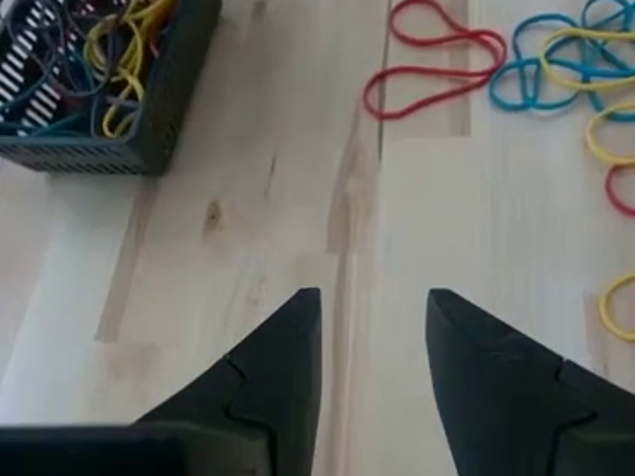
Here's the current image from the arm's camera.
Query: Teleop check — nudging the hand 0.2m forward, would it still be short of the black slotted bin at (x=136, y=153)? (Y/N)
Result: N
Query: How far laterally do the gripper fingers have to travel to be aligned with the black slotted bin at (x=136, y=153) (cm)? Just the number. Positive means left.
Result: 9.9
